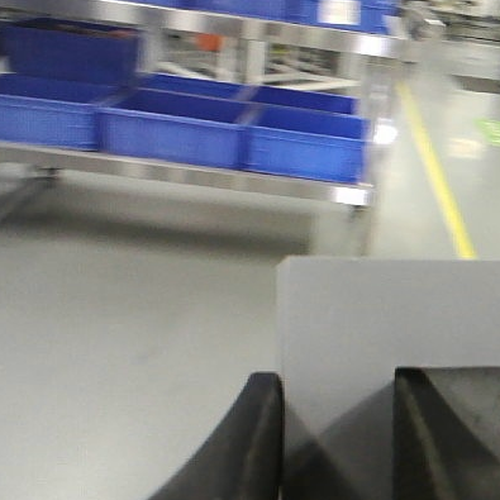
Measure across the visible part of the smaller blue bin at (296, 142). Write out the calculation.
Actual span ≈ 38.9 cm
Edge pixels: (250, 137), (364, 151)
Span in the image = √((364 − 250)² + (151 − 137)²) = 115 px
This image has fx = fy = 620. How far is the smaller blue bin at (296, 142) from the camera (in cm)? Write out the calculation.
Distance = focal length × actual span ÷ span in the image = 620 × 38.9 ÷ 115 = 209.7 cm
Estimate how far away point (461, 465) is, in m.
0.09
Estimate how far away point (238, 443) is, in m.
0.09
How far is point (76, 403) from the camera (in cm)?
158.3
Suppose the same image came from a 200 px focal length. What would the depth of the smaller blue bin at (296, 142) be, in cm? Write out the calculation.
Distance = focal length × actual span ÷ span in the image = 200 × 38.9 ÷ 115 = 67.7 cm
